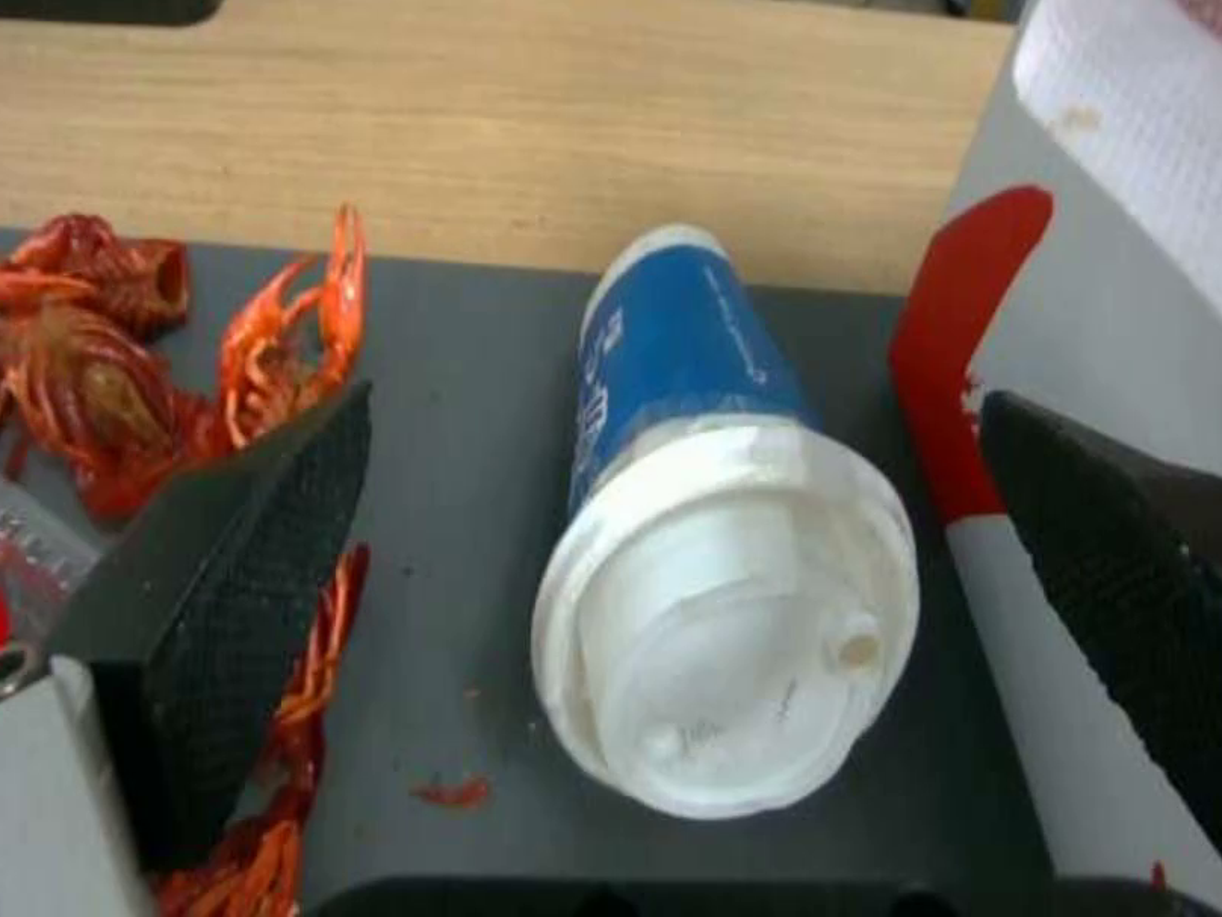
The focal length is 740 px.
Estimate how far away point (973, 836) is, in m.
0.199
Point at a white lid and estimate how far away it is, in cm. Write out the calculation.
Pixel: (726, 612)
Opposite edges: (571, 525), (881, 705)
Apparent size = sqrt((881 - 571)^2 + (705 - 525)^2) = 358 px
Real size: about 8.0 cm
Depth = focal length * real size / apparent size = 740 * 8.0 / 358 = 16.5 cm
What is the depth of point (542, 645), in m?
0.164
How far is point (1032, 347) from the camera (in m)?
0.189
